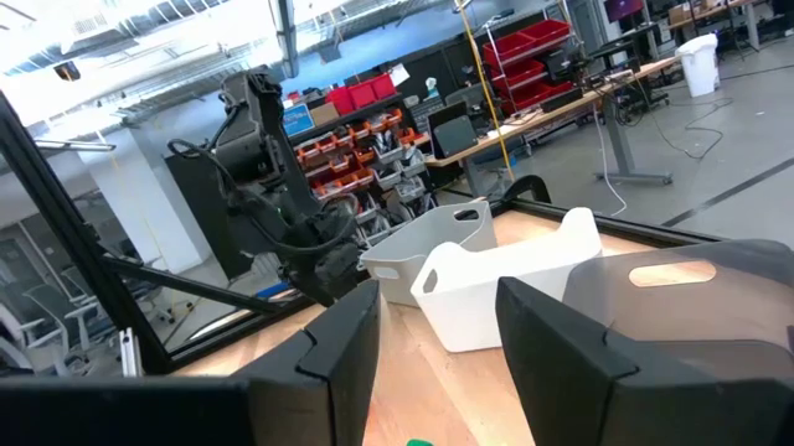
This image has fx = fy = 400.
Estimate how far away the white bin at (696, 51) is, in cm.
417.9
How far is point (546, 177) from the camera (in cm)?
386.1
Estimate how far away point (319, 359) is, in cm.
6.3
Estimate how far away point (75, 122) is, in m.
4.29
